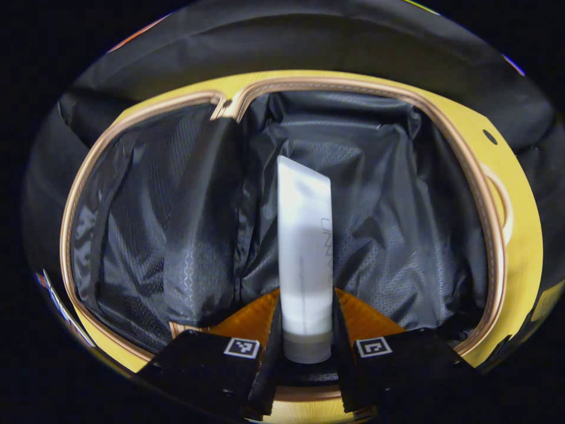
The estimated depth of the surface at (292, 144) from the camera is 0.170 metres.
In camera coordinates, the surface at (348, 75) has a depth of 0.245 metres.
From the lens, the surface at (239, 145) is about 0.153 metres away.
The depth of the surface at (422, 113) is 0.132 metres.
